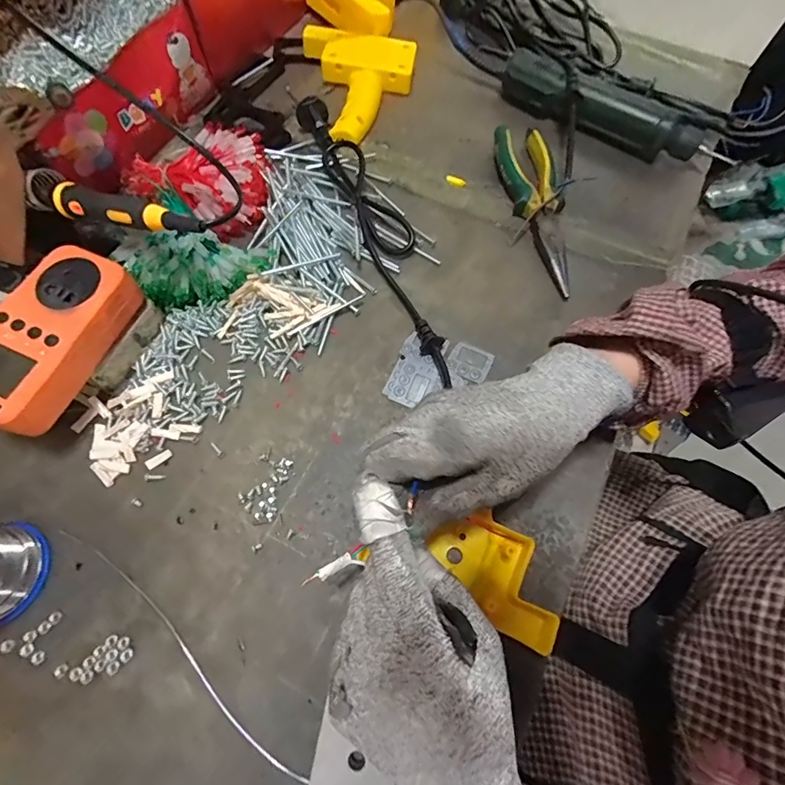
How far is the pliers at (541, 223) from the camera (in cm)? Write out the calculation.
Edges: (524, 140), (569, 297)
Physical size parallel to the image plane ~ 15.6 cm
Size in the image = sqrt((569 - 524)**2 + (297 - 140)**2) = 163 px
Focal length ~ 430 px
Distance from the camera = focal length * physical size / size in the image = 430 * 15.6 / 163 = 41.2 cm
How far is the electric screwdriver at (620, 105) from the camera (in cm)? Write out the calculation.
Edges: (502, 73), (705, 145)
Physical size parallel to the image plane ~ 22.8 cm
Size in the image = sqrt((705 - 502)**2 + (145 - 73)**2) = 215 px
Distance from the camera = focal length * physical size / size in the image = 430 * 22.8 / 215 = 45.6 cm
